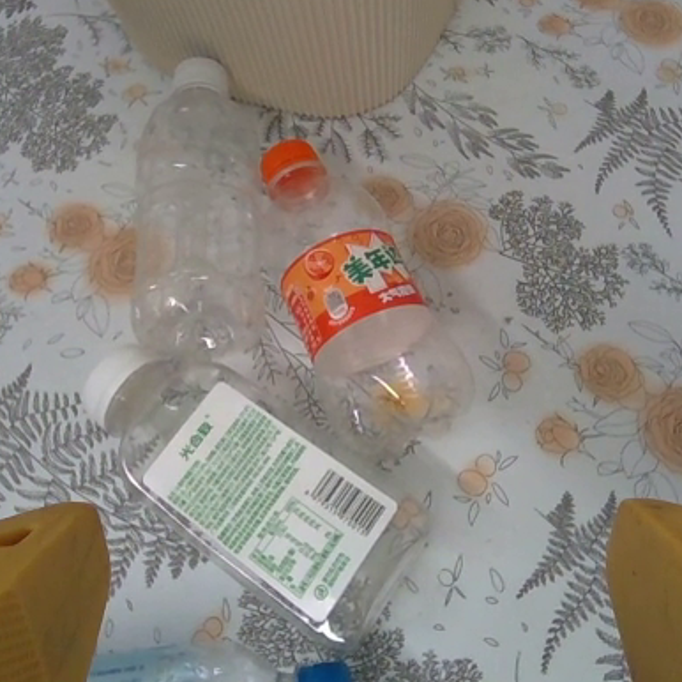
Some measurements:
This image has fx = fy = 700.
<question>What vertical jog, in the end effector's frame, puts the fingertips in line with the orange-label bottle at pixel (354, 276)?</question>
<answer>0.056 metres down</answer>
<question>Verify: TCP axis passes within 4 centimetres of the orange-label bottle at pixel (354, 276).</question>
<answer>no</answer>
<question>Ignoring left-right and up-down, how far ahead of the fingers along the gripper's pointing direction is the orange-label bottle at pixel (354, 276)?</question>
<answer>0.197 metres</answer>
